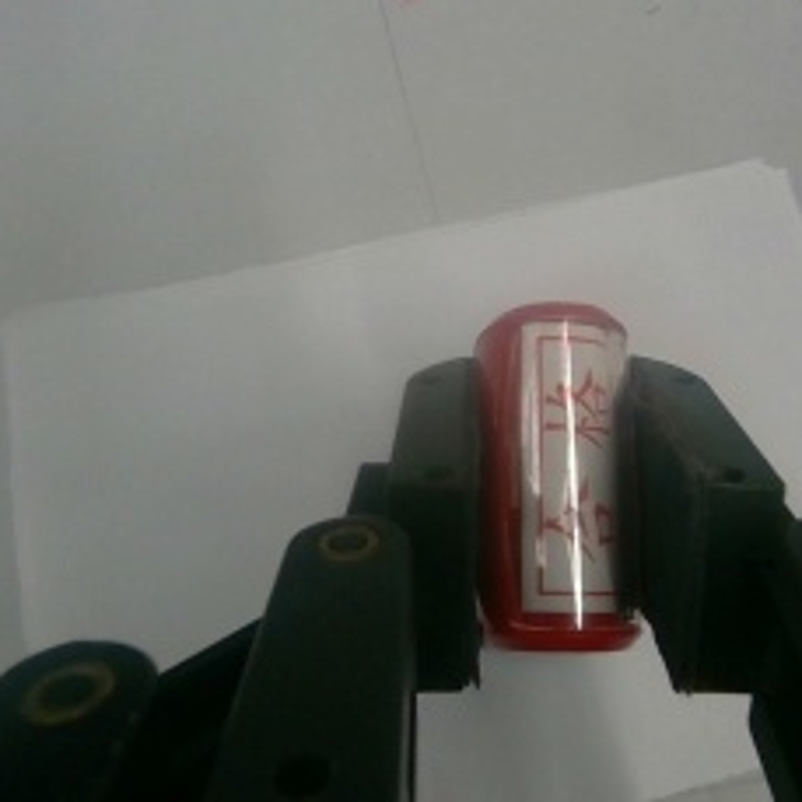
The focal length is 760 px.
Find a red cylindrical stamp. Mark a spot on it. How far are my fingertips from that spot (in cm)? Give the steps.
Where the fingertips would meet: pixel (542, 425), depth ≈ 11.2 cm
Red cylindrical stamp: pixel (551, 348), depth ≈ 10.1 cm
Forward = object depth − fingertip depth = 10.1 − 11.2 = -1.1 cm
Right of the fingertips ≈ 0.0 cm
Down from the fingertips ≈ -1.1 cm
Total distance = √(forward² + right² + down²) = √((-1.1)² + 0.0² + (-1.1)²) = 1.6 cm
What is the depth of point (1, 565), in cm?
12.9
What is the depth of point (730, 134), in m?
0.158
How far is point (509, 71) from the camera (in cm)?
16.0
